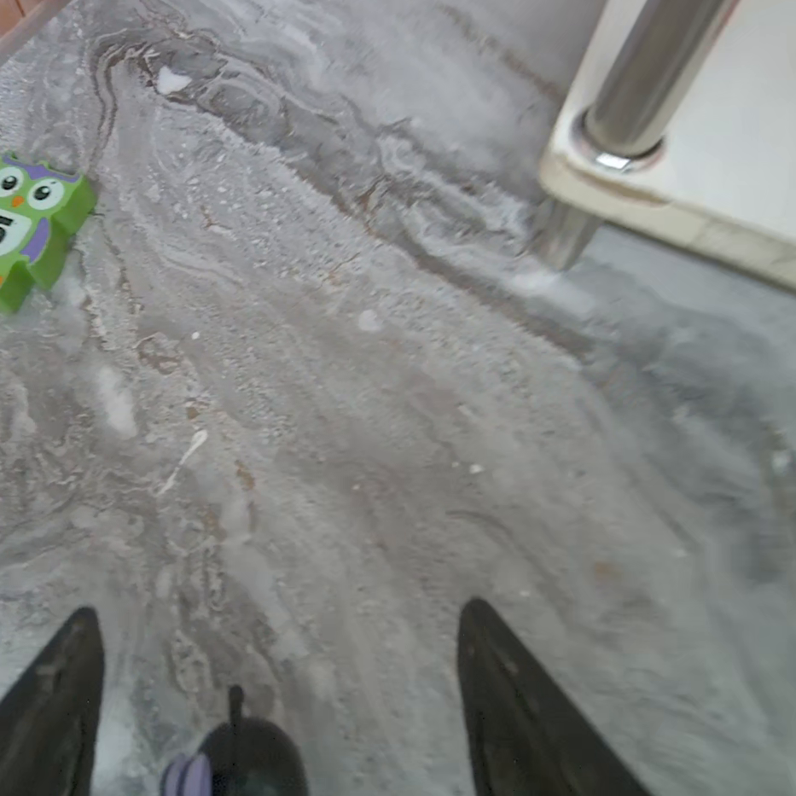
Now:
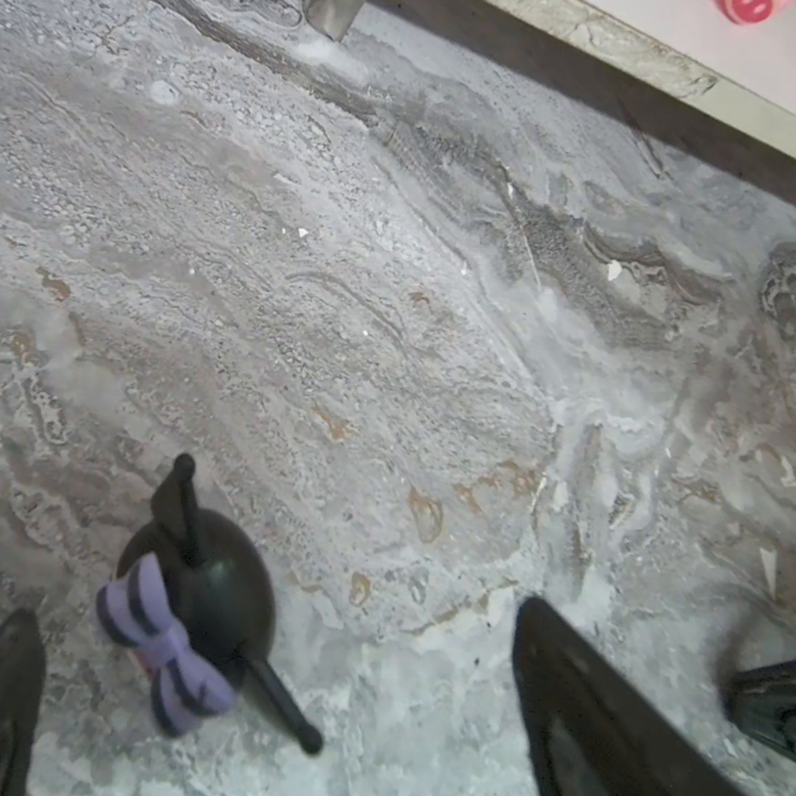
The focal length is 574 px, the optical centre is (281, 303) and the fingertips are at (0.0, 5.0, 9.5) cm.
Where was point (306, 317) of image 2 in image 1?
[459, 559]
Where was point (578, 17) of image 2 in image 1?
out of view
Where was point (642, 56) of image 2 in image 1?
out of view
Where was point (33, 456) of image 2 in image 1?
[195, 614]
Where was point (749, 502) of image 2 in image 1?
out of view
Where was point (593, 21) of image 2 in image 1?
out of view
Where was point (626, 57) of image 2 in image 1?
out of view
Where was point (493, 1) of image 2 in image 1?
[733, 260]
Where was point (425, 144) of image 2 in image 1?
[654, 390]
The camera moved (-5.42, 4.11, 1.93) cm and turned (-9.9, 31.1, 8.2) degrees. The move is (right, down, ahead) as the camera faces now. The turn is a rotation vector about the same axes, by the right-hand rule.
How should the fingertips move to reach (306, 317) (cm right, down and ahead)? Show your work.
In image 1: (459, 559)
Lens distortion: small
Corrected for the turn = (459, 559) rotated by (9.9, -31.1, -8.2) degrees = (164, 437)
Disparity in x = 164 − 306 = -142 px
Pixels from centre = 164 − 281 = -117 px
Depth = (focal length × move right − pixels from centre × move ahead) / disparity = (574 × (-5.42) − (-117) × 1.93) / (-142) = (-3111.08 − (-225.81)) / (-142) = -2885.27 / (-142) = 20.3 cm
Right of the camera = (x − centre x) × depth / focal length = (306 − 281) × 20.3 / 574 = 0.9 cm
Down from the camera = (y − centre y) × depth / focal length = (317 − 303) × 20.3 / 574 = 0.5 cm
Offset = (right, down, depth) − fingertips = (0.9, 0.5, 20.3) − (0.0, 5.0, 9.5) = (0.9, -4.5, 10.8) cm
If I closed now, would that point be between the fingertips? no
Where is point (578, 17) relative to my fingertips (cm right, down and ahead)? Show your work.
In image 1: out of view, so can't triangulate
Depth ≈ 21.8 cm
Right of the camera ≈ 11.3 cm
Down from the camera ≈ -10.2 cm
Offset = (right, down, depth) − fingertips = (11.3, -10.2, 21.8) − (0.0, 5.0, 9.5) = (11.3, -15.2, 12.3) cm
If I closed now, would that point be between the fingertips? no
